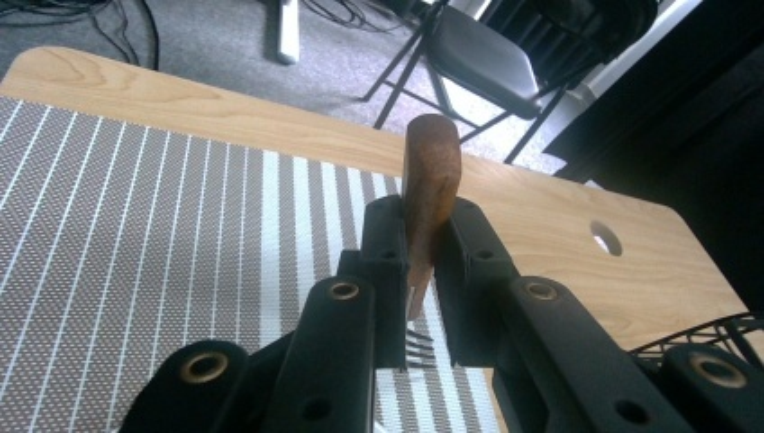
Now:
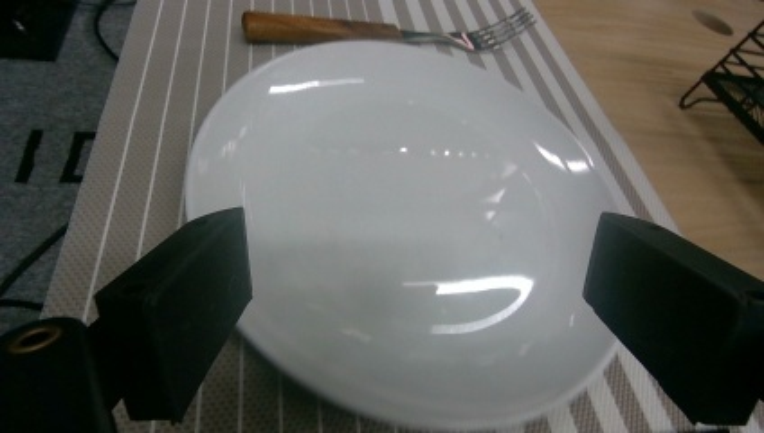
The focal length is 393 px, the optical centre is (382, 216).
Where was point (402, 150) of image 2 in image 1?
out of view
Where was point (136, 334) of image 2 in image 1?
on the gripper
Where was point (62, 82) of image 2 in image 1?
out of view
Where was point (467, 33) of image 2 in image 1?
hidden
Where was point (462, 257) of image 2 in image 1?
out of view
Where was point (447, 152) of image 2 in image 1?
out of view
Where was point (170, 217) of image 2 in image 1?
out of view
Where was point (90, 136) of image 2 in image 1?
out of view
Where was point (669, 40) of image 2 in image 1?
[568, 273]
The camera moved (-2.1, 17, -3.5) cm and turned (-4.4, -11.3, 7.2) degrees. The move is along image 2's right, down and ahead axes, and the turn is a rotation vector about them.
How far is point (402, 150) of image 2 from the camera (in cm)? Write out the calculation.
Same point in image 1: out of view, so can't triangulate
Depth: about 20.5 cm
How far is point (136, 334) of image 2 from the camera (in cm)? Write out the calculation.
Same point in image 1: it moves with the camera, so can't triangulate
Depth: about 6.0 cm
